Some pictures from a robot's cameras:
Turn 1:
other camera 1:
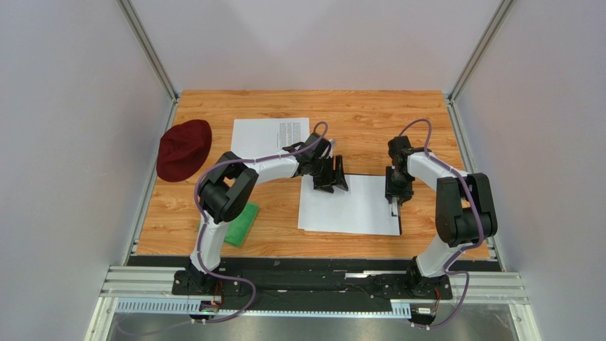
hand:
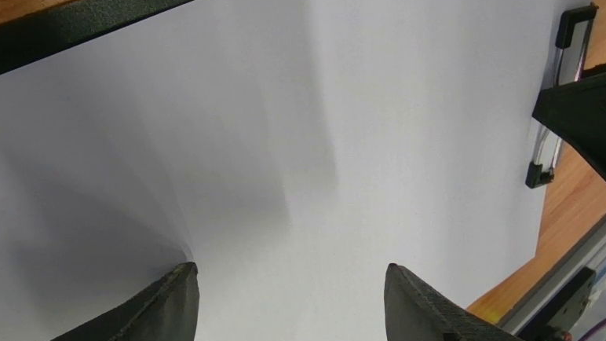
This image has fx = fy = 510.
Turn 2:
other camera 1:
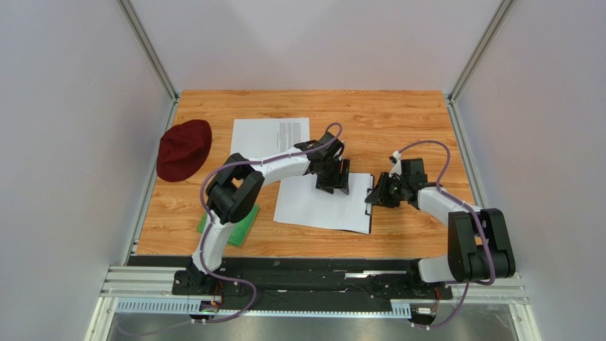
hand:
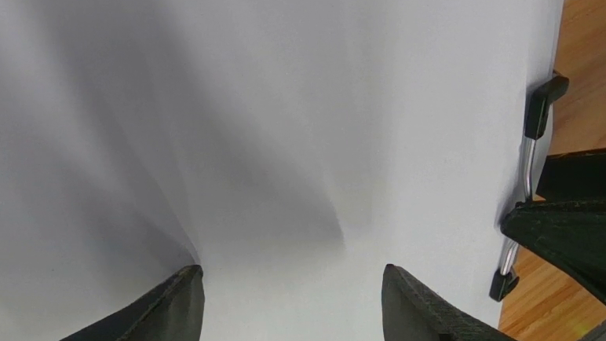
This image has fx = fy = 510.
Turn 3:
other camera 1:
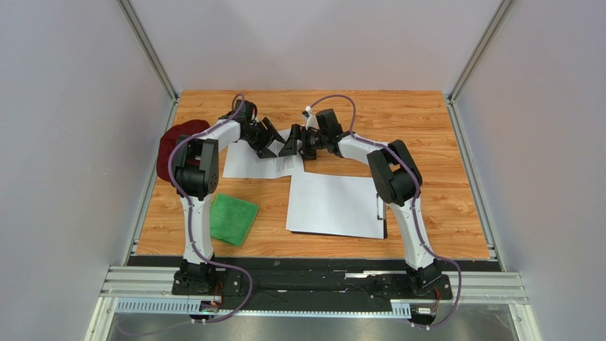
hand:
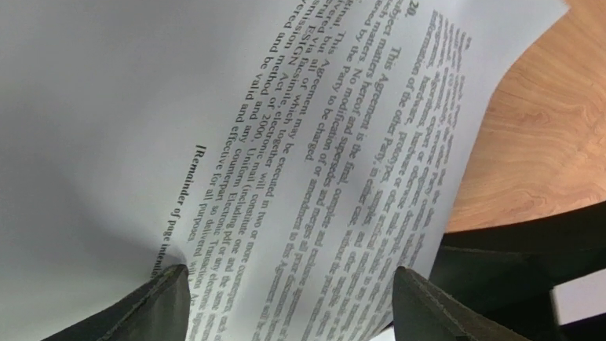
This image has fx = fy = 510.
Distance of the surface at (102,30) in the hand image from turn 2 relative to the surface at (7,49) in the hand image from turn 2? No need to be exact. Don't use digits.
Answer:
two centimetres
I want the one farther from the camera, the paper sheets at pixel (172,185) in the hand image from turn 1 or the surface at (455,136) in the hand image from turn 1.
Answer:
the surface at (455,136) in the hand image from turn 1
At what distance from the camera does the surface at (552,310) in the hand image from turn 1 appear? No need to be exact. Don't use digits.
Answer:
forty-two centimetres
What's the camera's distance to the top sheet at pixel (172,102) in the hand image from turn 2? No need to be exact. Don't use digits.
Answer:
twelve centimetres
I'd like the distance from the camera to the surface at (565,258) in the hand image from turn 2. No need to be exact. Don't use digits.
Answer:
eighteen centimetres
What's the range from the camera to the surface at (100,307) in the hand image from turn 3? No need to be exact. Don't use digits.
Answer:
thirteen centimetres
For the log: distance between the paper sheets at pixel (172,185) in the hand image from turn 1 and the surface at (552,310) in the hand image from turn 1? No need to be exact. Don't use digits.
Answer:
thirty-nine centimetres
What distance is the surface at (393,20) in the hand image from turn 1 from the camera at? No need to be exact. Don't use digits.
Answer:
seventeen centimetres
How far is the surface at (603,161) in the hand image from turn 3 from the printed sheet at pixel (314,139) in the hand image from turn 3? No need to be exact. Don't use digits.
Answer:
forty-three centimetres
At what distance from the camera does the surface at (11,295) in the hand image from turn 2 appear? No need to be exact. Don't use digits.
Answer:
twelve centimetres
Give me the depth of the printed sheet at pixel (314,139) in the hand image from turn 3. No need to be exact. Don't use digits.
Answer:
fifteen centimetres
